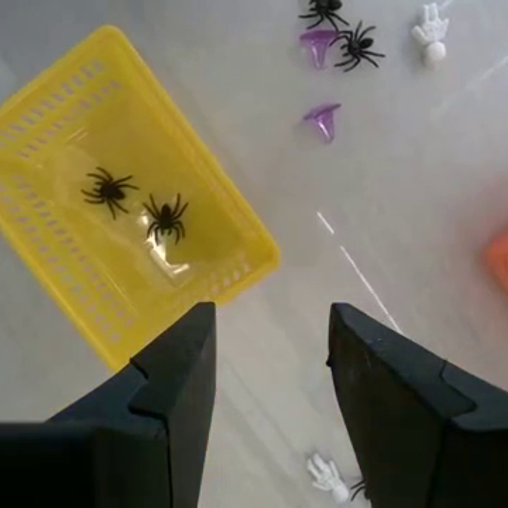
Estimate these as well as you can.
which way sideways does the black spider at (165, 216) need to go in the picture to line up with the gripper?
right
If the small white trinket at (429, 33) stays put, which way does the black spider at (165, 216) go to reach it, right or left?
right
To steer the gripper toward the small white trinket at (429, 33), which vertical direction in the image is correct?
up
